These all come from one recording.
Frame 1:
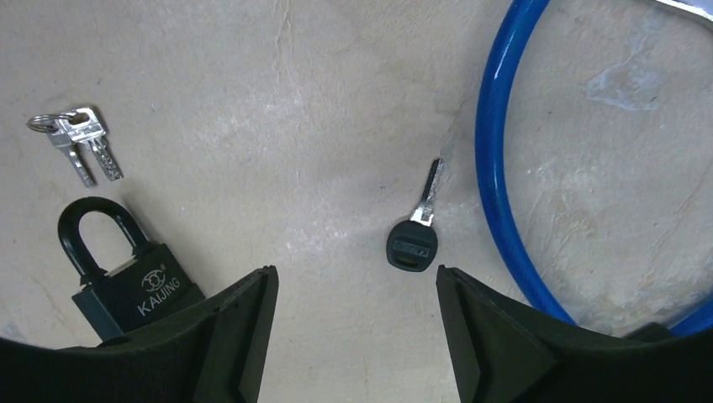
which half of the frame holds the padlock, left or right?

left

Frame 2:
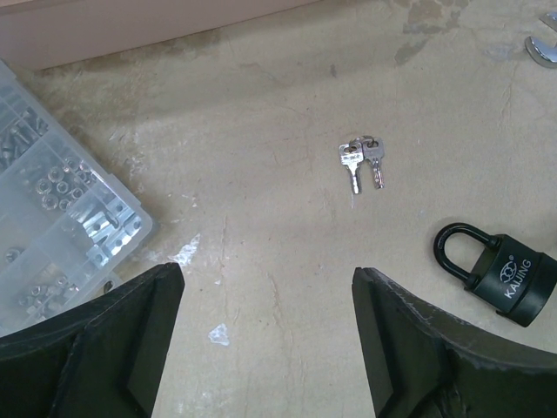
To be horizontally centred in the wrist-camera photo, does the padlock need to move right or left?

left

